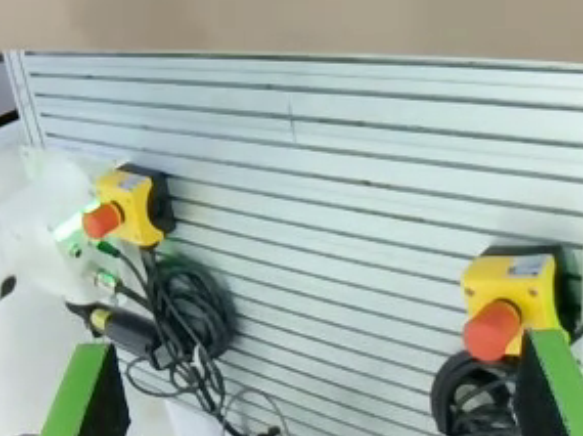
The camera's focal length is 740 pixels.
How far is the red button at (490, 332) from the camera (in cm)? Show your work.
True span ≈ 4.8 cm
Edge pixels: (471, 352), (515, 309)
Apparent span = sqrt((515 - 471)^2 + (352 - 309)^2) = 62 px
Depth = focal length * true span / apparent span = 740 * 4.8 / 62 = 57.3 cm
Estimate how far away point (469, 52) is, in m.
0.43
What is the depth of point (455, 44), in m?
0.43
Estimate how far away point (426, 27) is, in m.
0.44
